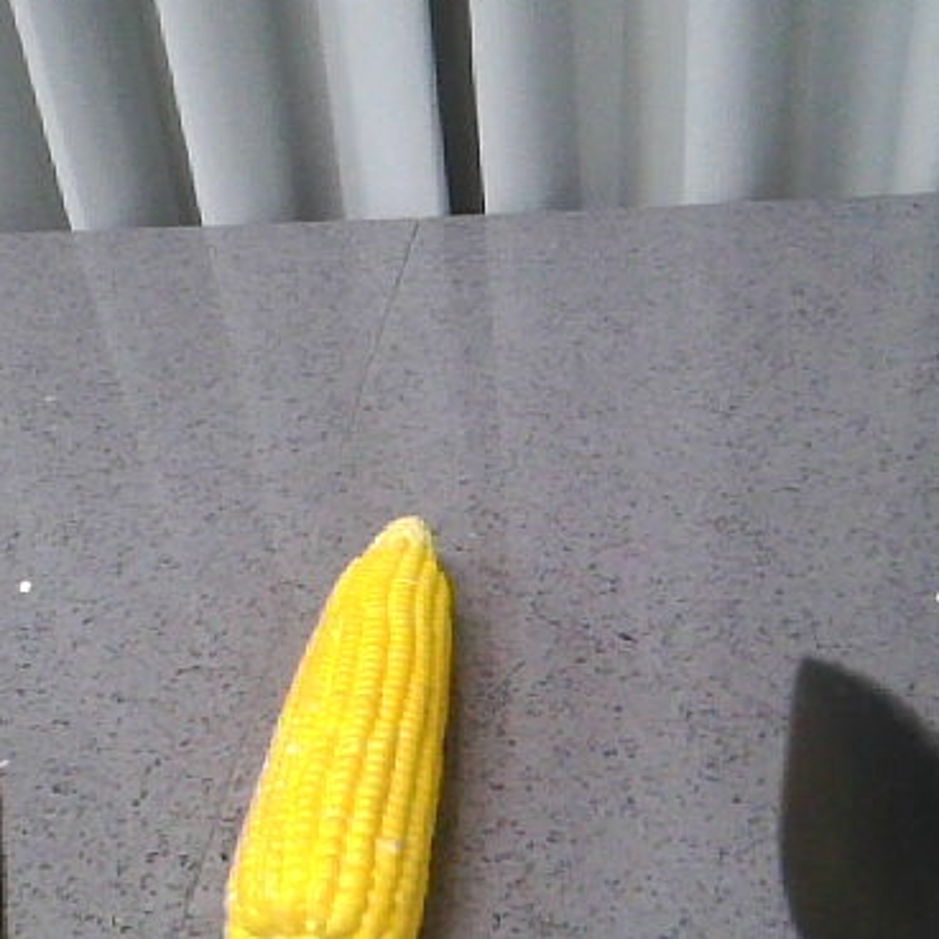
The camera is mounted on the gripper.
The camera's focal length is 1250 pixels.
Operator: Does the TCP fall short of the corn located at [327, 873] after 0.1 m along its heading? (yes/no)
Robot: yes
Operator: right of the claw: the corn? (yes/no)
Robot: no
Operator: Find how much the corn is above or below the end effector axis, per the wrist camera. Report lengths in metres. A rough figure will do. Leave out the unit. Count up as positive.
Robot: -0.13
